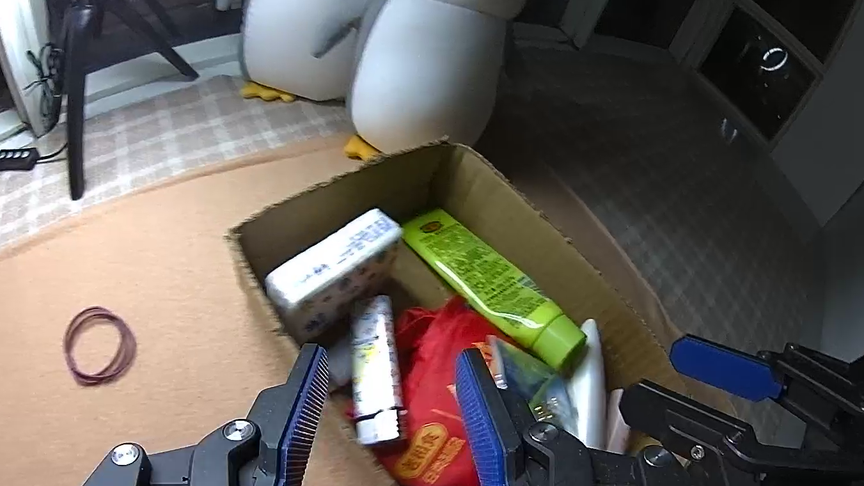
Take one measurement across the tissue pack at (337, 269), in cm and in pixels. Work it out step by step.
Real span ≈ 3.7 cm
Edge pixels: (320, 242), (356, 300)
Span in pixels = √((356 - 320)² + (300 - 242)²) = 68 px
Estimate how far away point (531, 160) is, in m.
0.383
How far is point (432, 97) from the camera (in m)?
0.262
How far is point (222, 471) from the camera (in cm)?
6.1
